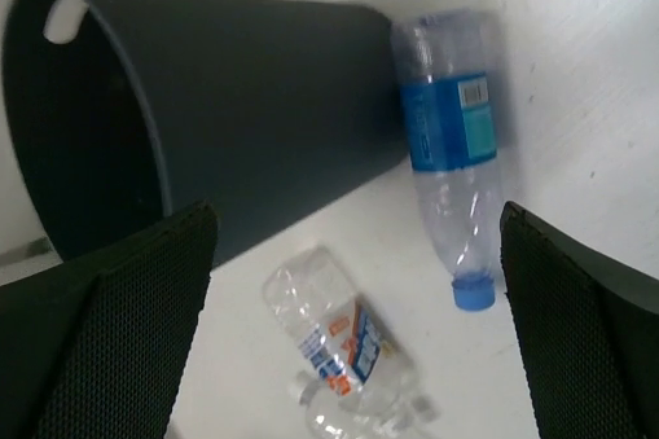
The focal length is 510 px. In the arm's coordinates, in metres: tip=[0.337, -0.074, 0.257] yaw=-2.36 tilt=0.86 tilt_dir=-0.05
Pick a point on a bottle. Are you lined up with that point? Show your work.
Bottle: pixel (438, 47)
Where the gripper would land, going straight down: (600, 97)
Gap right in the picture ~ -0.096 m
Gap up in the picture ~ 0.030 m
Picture right, in the arm's axes = (cos(yaw), sin(yaw)) = (cos(-2.36), sin(-2.36)) = (-0.710, -0.704)
Picture up, in the arm's axes = (-sin(yaw), cos(yaw)) = (0.704, -0.710)
Move = gap right * picture right + gap up * picture up = -0.096 * (-0.710, -0.704) + 0.030 * (0.704, -0.710) = (0.089, 0.046) m
New position = tip + move = (0.337, -0.074) + (0.089, 0.046) = (0.426, -0.028) m
Distance to move = sqrt(0.089**2 + 0.046**2) = 0.100 m
Lined up (within 0.02 m)? 0.100 >= 0.02, so no
